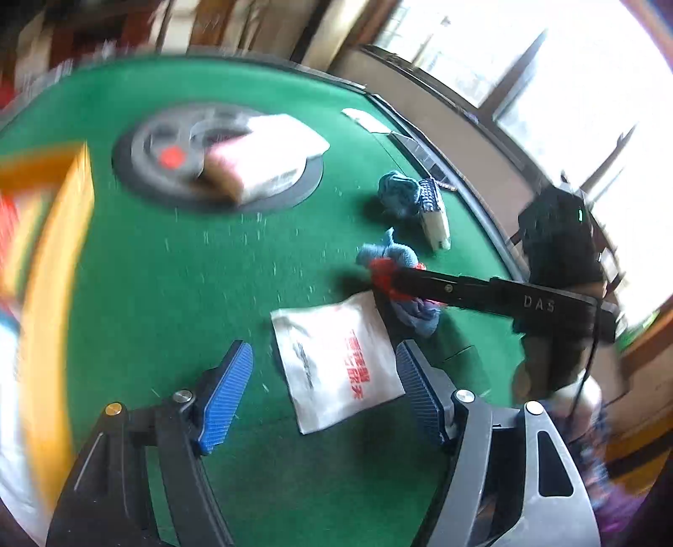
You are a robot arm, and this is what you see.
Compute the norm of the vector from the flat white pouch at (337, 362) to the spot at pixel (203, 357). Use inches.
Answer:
3.1
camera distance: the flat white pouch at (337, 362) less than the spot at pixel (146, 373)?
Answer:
no
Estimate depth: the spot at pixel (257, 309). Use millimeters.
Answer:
150
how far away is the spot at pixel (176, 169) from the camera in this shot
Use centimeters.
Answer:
18.0
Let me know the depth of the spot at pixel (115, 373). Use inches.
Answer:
3.7
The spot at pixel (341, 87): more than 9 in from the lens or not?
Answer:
yes
